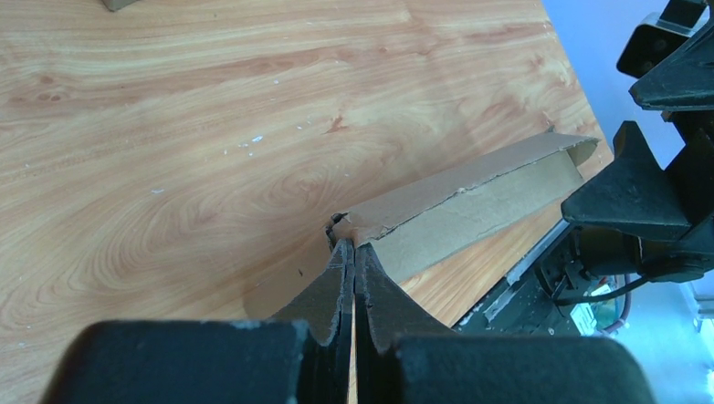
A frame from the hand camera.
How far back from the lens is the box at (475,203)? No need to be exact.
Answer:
18 centimetres
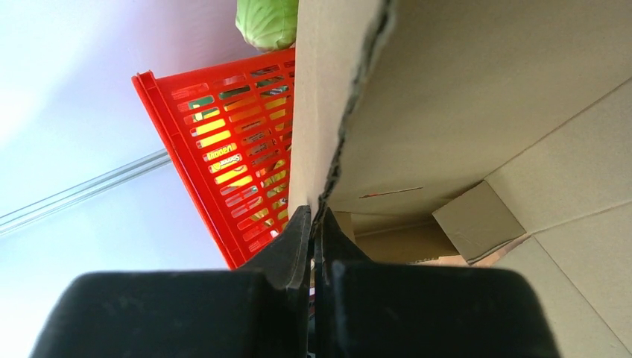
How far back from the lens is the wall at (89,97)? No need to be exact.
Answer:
58 centimetres
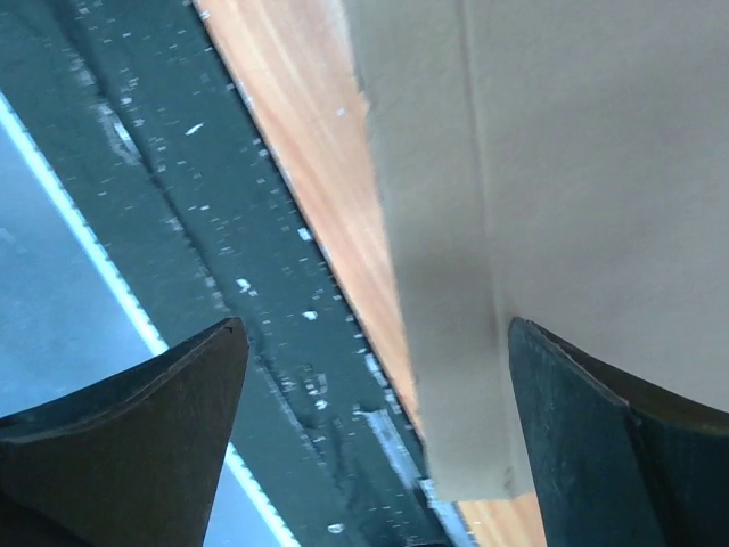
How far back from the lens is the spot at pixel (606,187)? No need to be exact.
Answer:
15 centimetres
